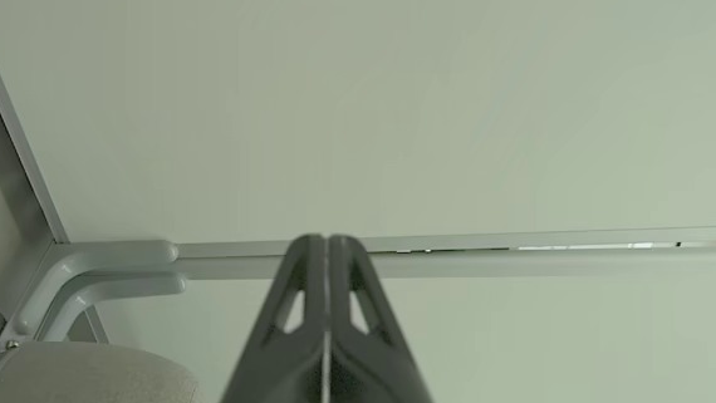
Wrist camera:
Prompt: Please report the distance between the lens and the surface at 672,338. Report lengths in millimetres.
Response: It's roughly 1010 mm from the lens.

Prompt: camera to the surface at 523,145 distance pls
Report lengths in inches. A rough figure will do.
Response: 31 in from the camera.

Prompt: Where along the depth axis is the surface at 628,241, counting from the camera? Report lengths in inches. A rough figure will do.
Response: The camera is 35 in from the surface at 628,241.

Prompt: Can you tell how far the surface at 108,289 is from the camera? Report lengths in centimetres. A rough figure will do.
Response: 92 cm, roughly.

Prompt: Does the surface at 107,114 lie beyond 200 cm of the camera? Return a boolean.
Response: false

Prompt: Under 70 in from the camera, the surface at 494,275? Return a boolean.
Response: true

